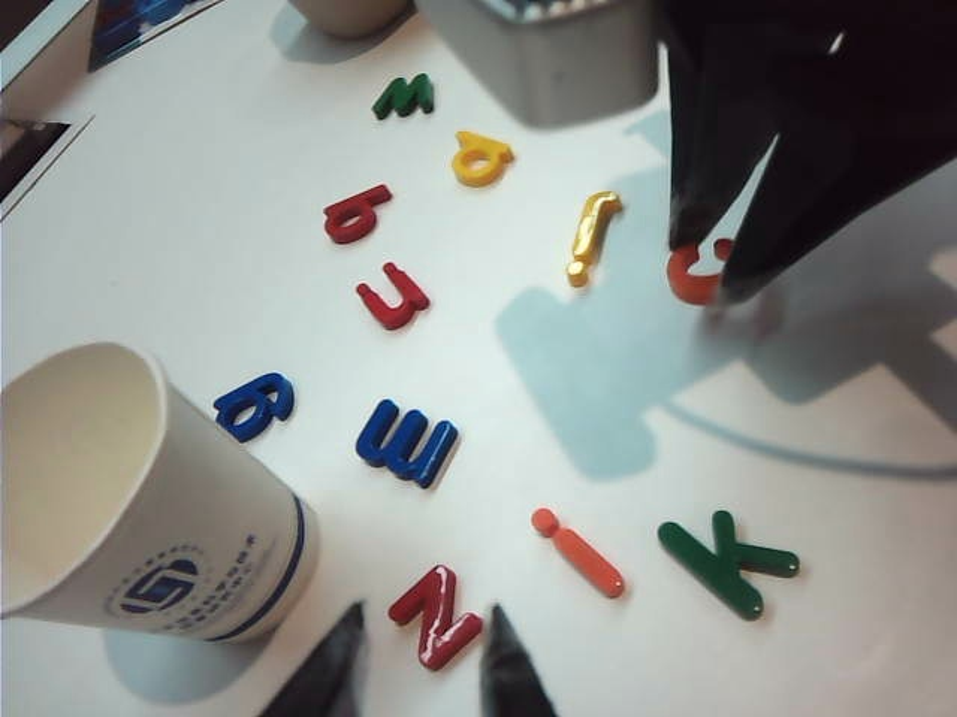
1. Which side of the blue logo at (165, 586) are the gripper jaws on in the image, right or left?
right
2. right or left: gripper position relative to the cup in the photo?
right
